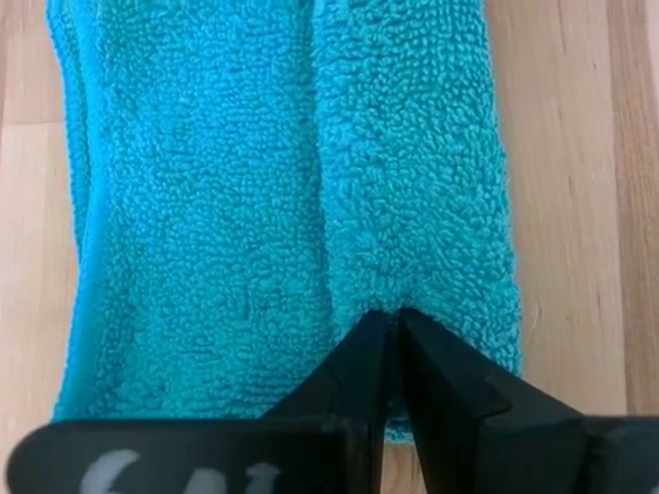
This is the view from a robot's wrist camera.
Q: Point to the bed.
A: Not in this picture.
Q: How far would I have to move to get from the spot at pixel (651, 264) to the teal towel at (292, 207) in a straight line? Give it in centimeters. Leave out the unit.
A: 9.0
Q: Along the viewing direction, how far away is the spot at pixel (350, 376)? Give it in centimeters. Leave out the unit.
A: 7.0
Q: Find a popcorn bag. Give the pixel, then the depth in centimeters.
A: Not in this picture.
Q: Checking: how far is the spot at pixel (163, 355) from my camera right now? Give it in centimeters. Leave out the unit.
A: 11.3
